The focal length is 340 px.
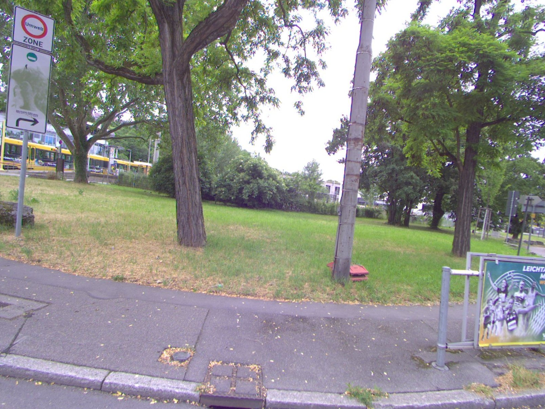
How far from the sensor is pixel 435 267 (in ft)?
26.3

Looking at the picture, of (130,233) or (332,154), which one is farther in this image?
(332,154)

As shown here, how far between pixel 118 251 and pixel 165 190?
863 inches

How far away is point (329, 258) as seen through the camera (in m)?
7.87

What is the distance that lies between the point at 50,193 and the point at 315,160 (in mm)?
61385

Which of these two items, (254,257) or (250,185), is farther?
(250,185)

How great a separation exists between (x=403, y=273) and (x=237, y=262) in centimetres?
337

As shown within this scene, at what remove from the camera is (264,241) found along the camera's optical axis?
9.18 m

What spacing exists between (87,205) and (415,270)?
11.5 metres

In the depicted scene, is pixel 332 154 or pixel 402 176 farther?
pixel 332 154

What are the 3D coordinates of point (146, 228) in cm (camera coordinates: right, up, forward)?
(-324, -60, 873)

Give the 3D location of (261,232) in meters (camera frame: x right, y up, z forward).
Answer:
(-0.35, -0.89, 11.18)

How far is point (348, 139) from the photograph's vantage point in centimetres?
562

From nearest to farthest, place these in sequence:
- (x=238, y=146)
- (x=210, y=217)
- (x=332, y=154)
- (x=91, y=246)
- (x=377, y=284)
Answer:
(x=377, y=284) → (x=91, y=246) → (x=210, y=217) → (x=332, y=154) → (x=238, y=146)

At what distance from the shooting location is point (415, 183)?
2498 cm

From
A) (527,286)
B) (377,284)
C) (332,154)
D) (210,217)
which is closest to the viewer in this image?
(527,286)

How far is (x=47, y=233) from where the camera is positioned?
6.69 m

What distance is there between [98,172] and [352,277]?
2044 inches

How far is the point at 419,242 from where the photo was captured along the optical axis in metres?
13.9

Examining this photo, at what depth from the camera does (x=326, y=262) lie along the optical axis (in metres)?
7.44

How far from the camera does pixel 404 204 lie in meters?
28.3

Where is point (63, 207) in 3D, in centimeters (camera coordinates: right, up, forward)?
(-682, -10, 1109)

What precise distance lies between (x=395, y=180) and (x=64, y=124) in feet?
80.9
